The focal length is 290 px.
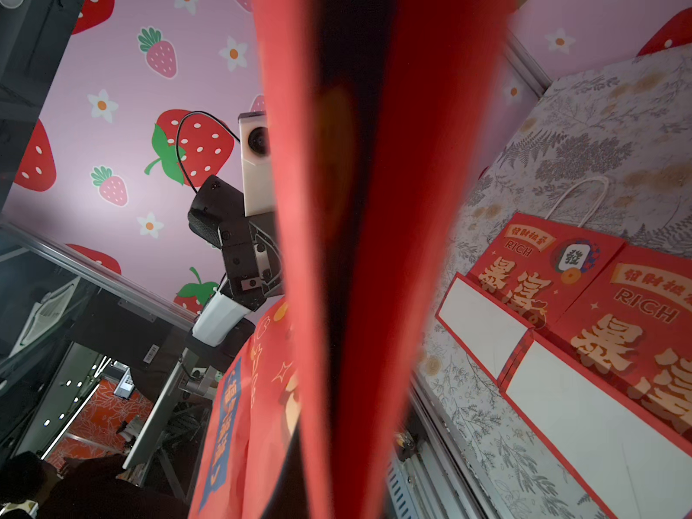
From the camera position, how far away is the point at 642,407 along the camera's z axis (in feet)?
1.104

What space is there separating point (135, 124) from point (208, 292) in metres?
0.423

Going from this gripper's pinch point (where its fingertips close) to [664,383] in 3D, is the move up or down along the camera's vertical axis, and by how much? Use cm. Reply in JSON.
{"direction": "down", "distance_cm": 7.7}

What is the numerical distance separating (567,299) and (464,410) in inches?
9.02

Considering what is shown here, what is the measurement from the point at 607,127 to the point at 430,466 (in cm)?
71.9

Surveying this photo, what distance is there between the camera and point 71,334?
0.731m

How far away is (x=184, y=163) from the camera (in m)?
0.678

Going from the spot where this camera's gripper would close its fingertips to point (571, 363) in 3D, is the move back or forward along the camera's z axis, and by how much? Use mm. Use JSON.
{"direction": "forward", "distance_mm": 308}

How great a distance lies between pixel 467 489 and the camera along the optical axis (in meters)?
0.065

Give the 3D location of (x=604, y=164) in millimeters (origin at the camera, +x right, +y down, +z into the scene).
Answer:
(441, -153, 538)

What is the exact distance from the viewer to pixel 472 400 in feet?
1.676

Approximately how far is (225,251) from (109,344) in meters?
0.781

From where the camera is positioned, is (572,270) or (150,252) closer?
(572,270)

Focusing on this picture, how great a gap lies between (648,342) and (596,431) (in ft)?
0.379

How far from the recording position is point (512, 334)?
0.491m

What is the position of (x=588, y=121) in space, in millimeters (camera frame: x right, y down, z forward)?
(472, -253, 609)

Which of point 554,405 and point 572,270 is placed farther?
point 572,270

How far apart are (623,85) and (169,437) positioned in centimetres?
214.7

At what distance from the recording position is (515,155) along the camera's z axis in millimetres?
731

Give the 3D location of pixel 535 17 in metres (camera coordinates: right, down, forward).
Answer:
(0.405, -0.488, 0.658)

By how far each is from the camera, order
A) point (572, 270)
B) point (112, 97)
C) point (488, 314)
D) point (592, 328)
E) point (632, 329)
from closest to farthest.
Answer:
point (632, 329) → point (592, 328) → point (572, 270) → point (488, 314) → point (112, 97)

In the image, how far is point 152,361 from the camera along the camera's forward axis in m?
0.853

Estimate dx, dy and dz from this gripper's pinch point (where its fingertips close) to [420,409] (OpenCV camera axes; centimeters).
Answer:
(14.7, 21.7, 47.9)

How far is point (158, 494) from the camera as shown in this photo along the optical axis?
6.2 centimetres

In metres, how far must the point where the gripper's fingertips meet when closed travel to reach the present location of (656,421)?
0.407

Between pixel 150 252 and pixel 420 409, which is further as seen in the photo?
pixel 150 252

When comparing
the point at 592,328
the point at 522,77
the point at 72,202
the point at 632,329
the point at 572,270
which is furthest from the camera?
the point at 522,77
